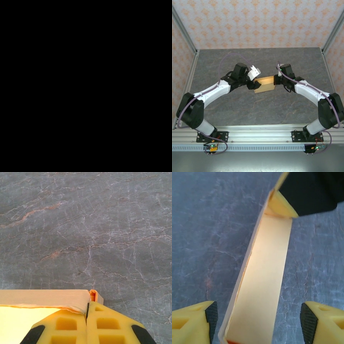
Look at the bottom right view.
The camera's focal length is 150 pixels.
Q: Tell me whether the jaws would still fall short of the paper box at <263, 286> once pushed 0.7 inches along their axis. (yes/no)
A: yes
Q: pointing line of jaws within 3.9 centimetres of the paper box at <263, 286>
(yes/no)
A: yes
